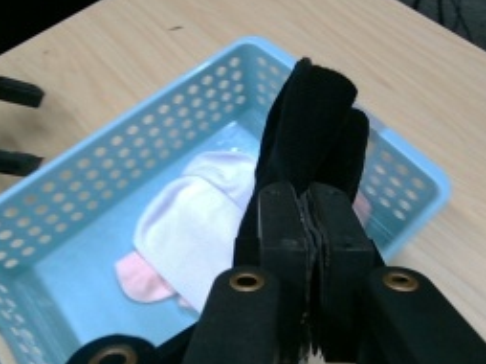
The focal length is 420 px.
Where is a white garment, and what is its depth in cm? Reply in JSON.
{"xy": [192, 223], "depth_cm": 33.9}
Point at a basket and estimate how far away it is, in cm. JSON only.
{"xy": [29, 238], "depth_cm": 32.2}
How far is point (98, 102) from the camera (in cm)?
43.4
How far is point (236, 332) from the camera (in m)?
0.059
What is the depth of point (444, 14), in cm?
138.4
